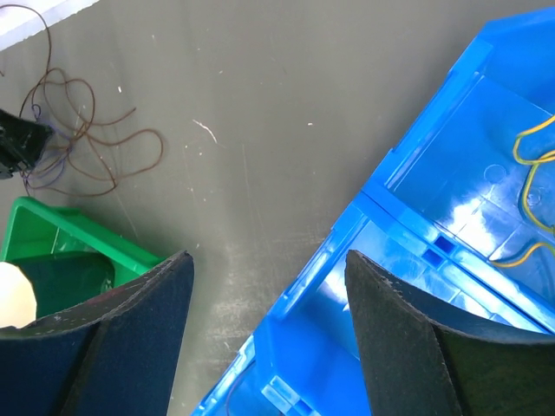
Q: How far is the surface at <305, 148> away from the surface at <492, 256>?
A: 19.8 centimeters
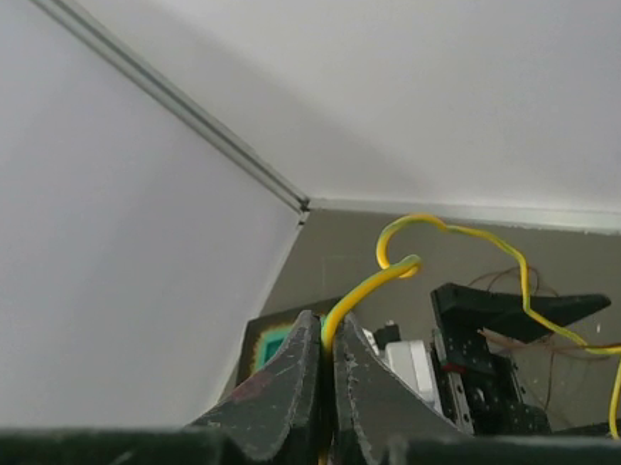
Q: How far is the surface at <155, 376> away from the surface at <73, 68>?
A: 50.3 centimeters
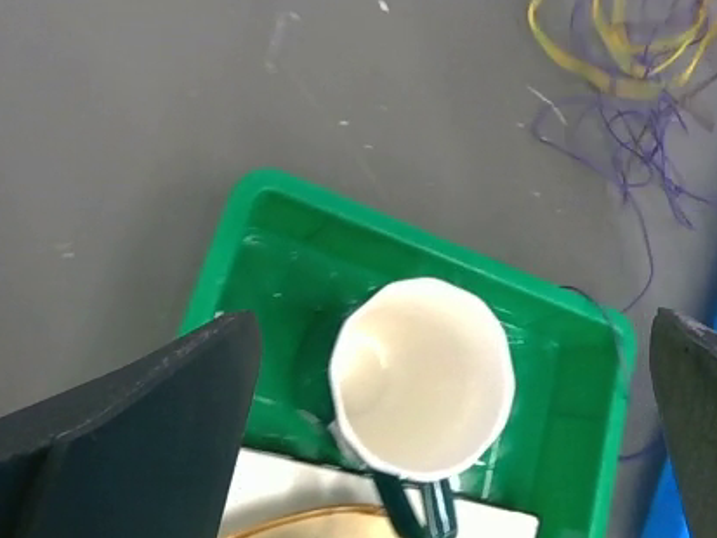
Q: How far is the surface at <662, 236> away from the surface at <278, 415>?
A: 31.2 centimeters
